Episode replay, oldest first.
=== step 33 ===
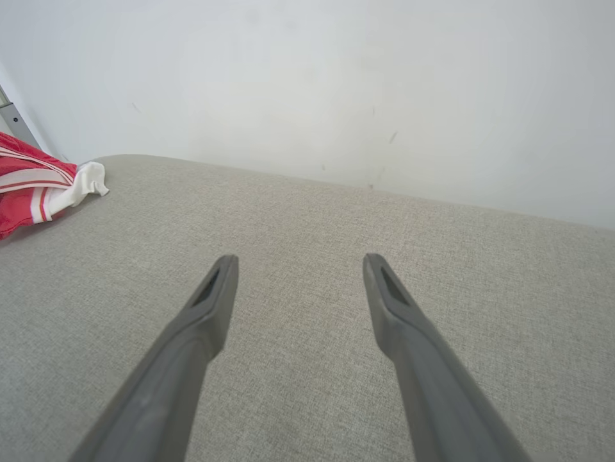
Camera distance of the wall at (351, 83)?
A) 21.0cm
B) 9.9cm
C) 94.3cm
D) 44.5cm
D) 44.5cm
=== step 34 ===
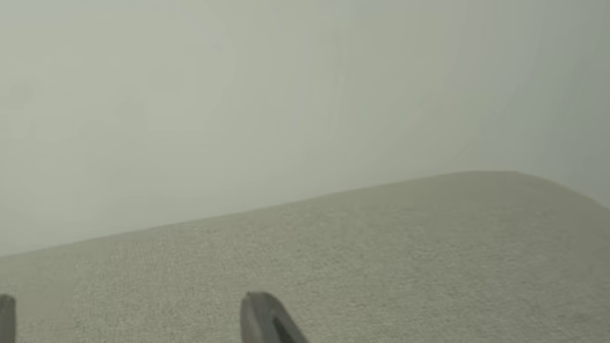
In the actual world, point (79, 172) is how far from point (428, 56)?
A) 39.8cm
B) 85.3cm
A) 39.8cm
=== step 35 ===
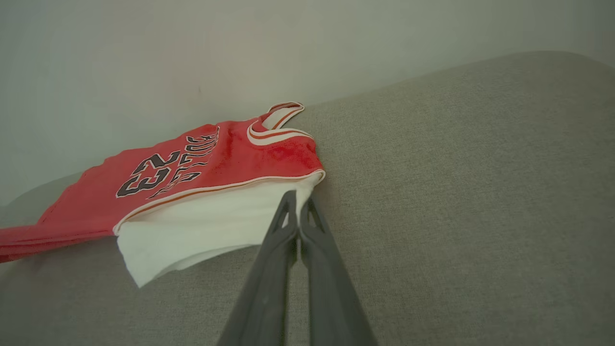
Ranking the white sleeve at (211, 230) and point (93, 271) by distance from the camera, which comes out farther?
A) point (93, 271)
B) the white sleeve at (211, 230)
A) point (93, 271)
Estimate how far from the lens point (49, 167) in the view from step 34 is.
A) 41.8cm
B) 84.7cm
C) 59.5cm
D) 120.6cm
C) 59.5cm
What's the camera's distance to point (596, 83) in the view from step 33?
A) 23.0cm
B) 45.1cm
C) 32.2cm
C) 32.2cm
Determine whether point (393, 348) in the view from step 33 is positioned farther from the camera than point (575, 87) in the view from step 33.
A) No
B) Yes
A) No
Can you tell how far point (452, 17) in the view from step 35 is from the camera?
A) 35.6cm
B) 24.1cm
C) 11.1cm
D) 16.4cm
A) 35.6cm
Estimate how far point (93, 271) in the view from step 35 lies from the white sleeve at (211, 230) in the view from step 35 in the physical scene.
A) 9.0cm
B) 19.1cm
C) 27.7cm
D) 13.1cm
B) 19.1cm
